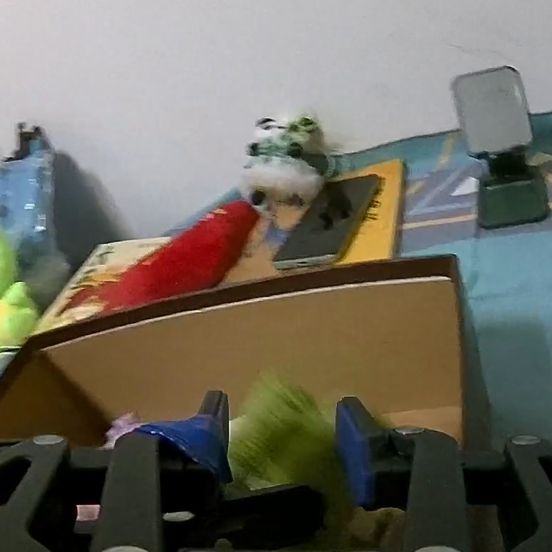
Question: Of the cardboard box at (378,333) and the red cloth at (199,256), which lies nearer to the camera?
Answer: the cardboard box

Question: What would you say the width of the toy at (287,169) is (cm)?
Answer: 11 cm

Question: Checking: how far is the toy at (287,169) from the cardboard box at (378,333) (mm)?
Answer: 346 mm

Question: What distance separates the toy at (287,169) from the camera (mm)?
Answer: 610 mm

